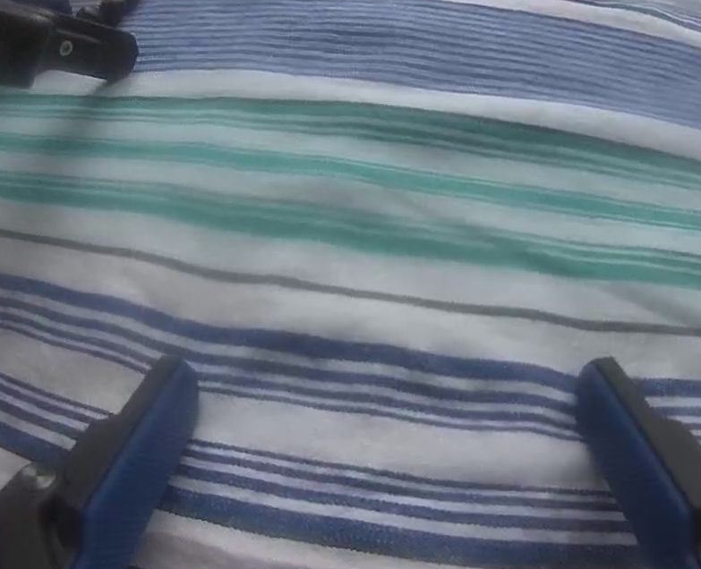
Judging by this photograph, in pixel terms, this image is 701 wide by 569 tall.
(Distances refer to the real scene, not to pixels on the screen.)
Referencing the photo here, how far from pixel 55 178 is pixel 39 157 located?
0.01m

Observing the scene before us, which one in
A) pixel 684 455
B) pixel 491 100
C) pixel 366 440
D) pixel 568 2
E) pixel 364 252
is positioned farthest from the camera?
pixel 568 2

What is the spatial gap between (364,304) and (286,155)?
55 millimetres

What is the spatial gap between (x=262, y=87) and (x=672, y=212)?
139 mm

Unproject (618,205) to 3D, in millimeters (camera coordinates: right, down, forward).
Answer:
(77, -21, 144)

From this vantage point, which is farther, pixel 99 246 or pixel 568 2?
pixel 568 2

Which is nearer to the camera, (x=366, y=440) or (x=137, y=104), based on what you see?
(x=366, y=440)

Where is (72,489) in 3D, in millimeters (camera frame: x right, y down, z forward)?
(-43, 33, 74)

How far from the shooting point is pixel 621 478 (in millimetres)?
88

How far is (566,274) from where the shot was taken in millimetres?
135

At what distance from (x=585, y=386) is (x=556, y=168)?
0.07 meters

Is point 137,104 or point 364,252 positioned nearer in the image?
point 364,252

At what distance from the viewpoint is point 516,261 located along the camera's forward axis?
0.14 metres

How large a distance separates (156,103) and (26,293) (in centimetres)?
7.9

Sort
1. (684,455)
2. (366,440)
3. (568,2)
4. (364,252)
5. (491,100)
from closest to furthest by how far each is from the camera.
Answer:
(684,455) < (366,440) < (364,252) < (491,100) < (568,2)

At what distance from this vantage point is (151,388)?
10.4cm

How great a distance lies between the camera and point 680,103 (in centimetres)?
16.5

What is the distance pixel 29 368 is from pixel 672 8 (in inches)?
11.12

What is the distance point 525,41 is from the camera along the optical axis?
0.18m

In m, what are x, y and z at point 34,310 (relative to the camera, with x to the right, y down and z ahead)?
(-0.089, 0.010, 0.137)

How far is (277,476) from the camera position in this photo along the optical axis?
0.378 ft

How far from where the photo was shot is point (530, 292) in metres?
0.13

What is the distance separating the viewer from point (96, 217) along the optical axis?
152 mm
